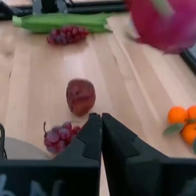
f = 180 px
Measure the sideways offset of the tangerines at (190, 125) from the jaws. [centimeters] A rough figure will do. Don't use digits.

Right by twenty-one centimetres

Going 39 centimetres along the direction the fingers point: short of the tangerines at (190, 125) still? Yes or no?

No

